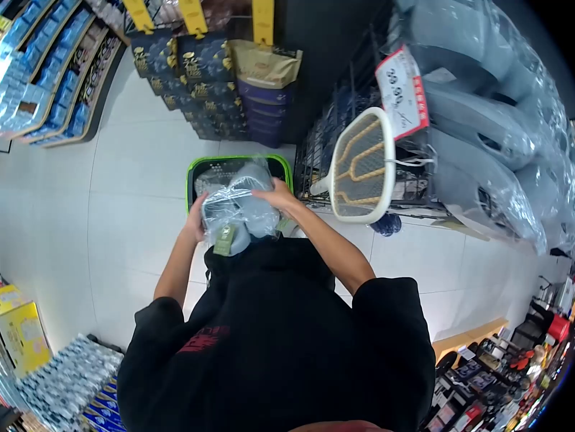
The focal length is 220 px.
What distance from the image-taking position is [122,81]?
51.52 inches

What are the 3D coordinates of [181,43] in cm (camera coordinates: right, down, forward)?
(-27.6, -48.9, 42.2)

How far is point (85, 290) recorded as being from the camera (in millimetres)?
1433

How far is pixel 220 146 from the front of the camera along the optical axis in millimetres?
1481

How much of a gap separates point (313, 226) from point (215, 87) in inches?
21.78

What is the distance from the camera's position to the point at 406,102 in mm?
254

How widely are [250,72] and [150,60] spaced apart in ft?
1.022

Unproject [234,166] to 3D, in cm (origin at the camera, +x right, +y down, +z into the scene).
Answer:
(-17.0, -16.0, 68.9)

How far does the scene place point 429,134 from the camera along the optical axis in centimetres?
22.0

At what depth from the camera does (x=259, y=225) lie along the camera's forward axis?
1.720 feet

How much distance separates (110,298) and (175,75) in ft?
6.564

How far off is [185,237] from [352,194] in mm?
485

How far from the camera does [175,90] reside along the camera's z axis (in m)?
0.620

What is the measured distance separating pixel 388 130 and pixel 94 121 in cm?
224.5

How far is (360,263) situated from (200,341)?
13.41 inches

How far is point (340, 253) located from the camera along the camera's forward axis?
45.2cm

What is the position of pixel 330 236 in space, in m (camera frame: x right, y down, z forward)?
(0.093, 0.045, 0.473)

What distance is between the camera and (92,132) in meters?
1.320
